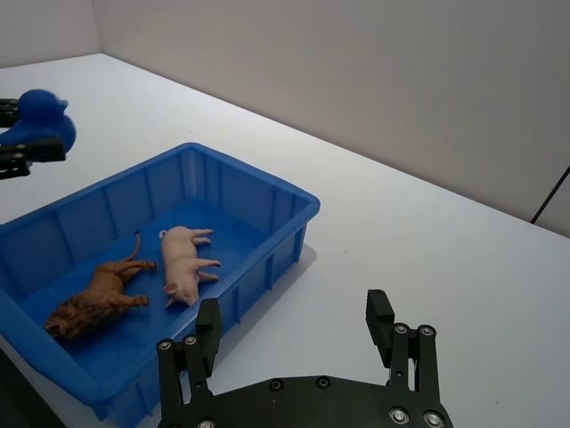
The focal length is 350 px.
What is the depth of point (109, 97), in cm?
66.2
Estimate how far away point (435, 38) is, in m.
0.448
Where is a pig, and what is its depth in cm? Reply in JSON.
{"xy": [183, 261], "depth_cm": 31.8}
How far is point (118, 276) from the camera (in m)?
0.310
